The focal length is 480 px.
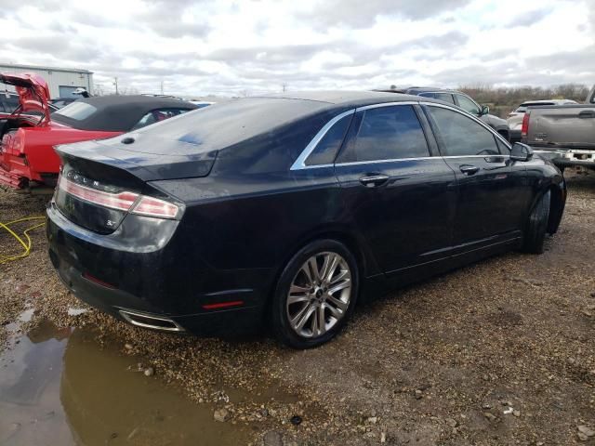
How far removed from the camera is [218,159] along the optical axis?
2559mm

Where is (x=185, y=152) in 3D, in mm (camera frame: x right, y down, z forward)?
(-614, -385, 2617)

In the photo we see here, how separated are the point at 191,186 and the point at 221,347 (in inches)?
43.4

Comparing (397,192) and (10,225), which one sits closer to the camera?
(397,192)

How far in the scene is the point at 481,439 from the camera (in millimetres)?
2209

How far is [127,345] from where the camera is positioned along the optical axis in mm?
2965

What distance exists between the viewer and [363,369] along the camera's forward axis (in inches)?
108

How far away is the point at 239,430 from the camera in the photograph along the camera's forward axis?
7.38ft

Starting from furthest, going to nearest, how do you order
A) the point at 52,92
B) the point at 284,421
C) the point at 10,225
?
the point at 52,92, the point at 10,225, the point at 284,421

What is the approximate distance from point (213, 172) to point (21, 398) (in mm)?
1527

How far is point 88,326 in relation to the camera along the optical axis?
3.19 meters

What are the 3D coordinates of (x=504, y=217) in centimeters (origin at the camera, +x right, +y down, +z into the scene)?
(185, -5, 426)

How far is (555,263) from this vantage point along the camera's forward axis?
4594mm

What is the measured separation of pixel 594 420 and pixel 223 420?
5.94 feet

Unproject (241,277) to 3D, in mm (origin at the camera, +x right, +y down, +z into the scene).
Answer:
(-299, 289, 2535)

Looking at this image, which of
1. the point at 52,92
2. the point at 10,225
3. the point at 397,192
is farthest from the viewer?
the point at 52,92

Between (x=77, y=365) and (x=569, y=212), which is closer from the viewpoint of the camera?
(x=77, y=365)

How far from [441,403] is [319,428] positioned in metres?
0.66

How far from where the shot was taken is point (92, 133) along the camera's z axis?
568 cm

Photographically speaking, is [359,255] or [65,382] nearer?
[65,382]

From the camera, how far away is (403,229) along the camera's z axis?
331 centimetres

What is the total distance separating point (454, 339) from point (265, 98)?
220 centimetres

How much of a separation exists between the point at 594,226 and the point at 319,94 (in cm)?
440
